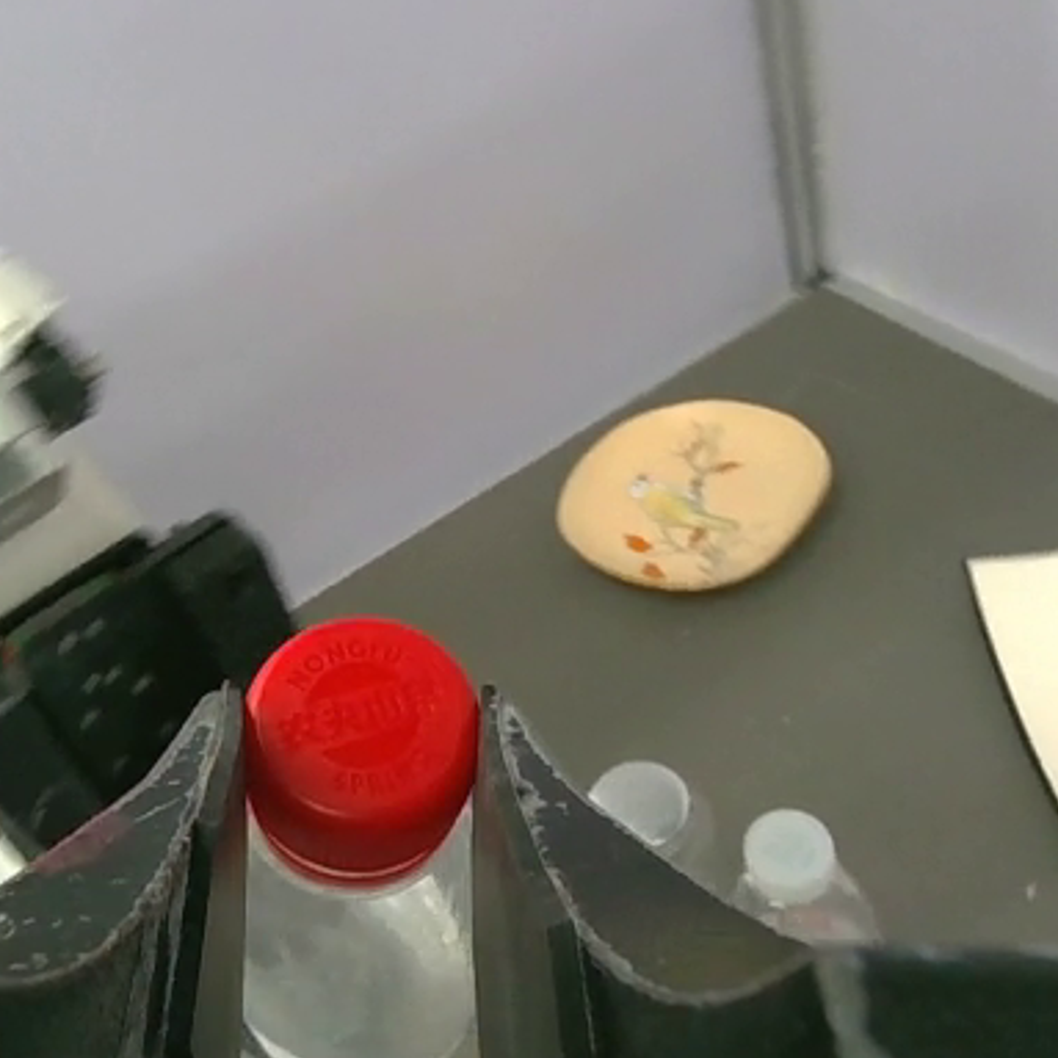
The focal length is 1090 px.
To reach the tan plate at <691, 495> from the image centre, should the gripper move towards or away from the image's left edge?

away from

If a scanner swept across the photo starting from its right edge, which would it reach first, the white cap at <791, 852> or the red cap at <360, 708>?

the white cap

To crop this photo so the red cap at <360, 708> stays in but the white cap at <791, 852> is cut off, which side should I trim from, left or right?

right

Comparing the tan plate at <691, 495> with the white cap at <791, 852>, is it an error to call the tan plate at <691, 495> the smaller one?

yes

